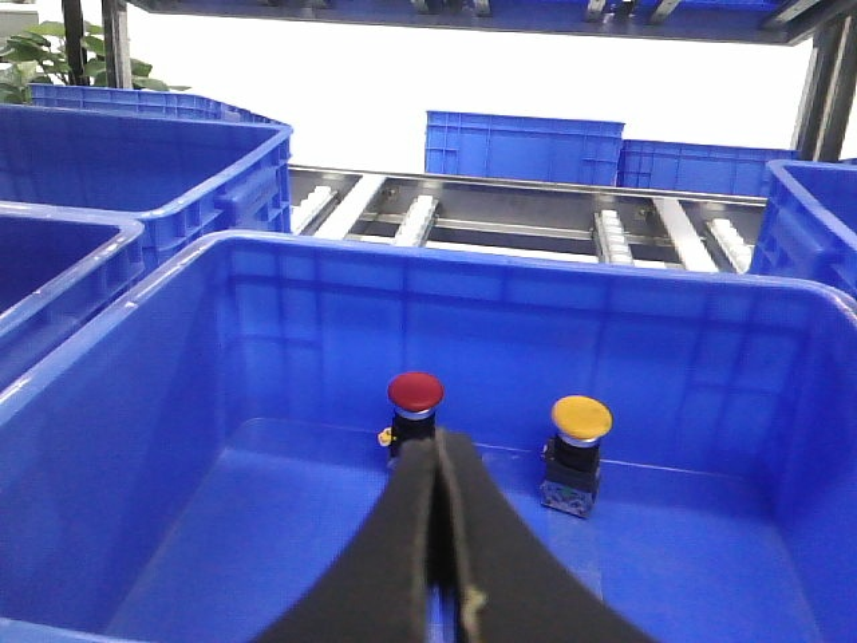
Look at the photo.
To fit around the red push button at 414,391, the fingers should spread 3.7 cm.
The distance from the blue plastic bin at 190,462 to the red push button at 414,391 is 15.5 cm.
